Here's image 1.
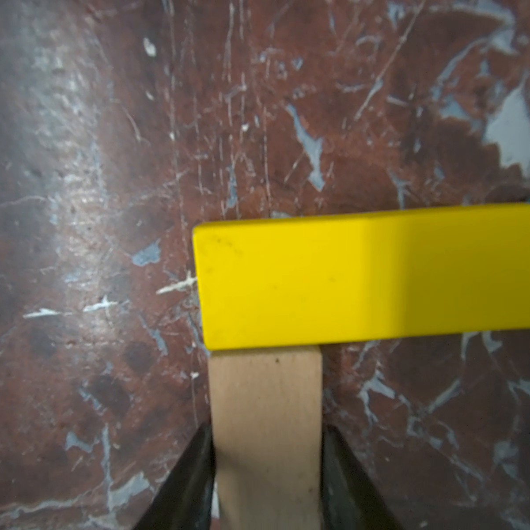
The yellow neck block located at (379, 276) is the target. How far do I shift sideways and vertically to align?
Right 3 centimeters, up 5 centimeters

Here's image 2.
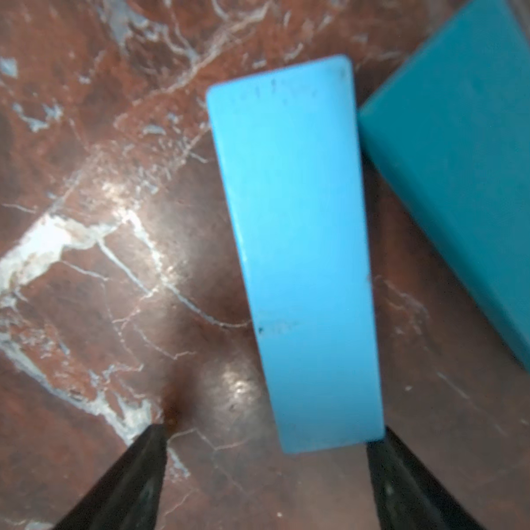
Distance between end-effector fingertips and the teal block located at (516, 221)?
9 centimeters

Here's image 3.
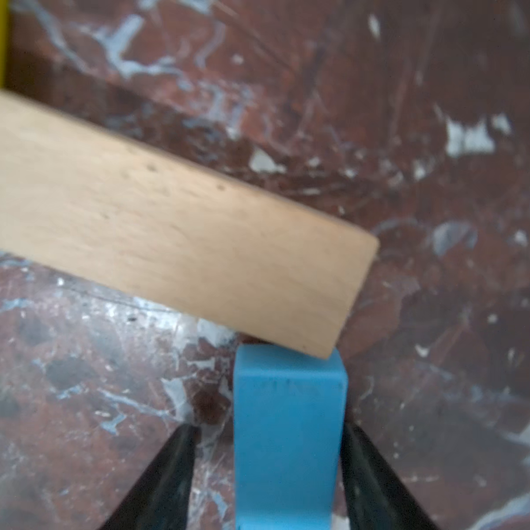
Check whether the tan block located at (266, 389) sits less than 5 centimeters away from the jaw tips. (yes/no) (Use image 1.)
Yes

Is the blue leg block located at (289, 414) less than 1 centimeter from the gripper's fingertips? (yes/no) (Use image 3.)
No

